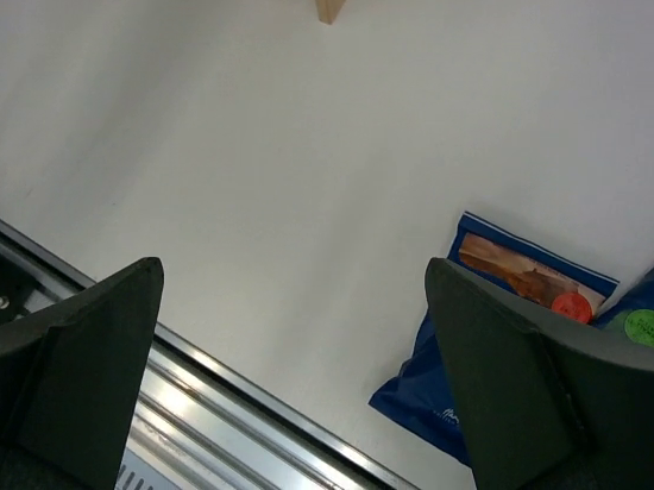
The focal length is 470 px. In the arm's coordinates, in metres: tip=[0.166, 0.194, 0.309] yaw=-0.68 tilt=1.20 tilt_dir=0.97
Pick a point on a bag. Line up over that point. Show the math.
Bag: pixel (415, 400)
Where the gripper would land: (362, 331)
Offset right in the image ≈ 0.043 m
Offset up in the image ≈ -0.058 m
Image right, in the arm's axes = (cos(yaw), sin(yaw)) = (cos(-0.68), sin(-0.68)) = (0.778, -0.629)
Image up, in the arm's axes = (-sin(yaw), cos(yaw)) = (0.629, 0.778)
Move = offset right * image right + offset up * image up = 0.043 * (0.778, -0.629) + (-0.058) * (0.629, 0.778) = (-0.003, -0.072) m
Target = tip + move = (0.166, 0.194) + (-0.003, -0.072) = (0.163, 0.122) m
Distance to move = sqrt((-0.003)^2 + (-0.072)^2) = 0.072 m
Lined up already (within 0.02 m)? 0.072 >= 0.02, so no
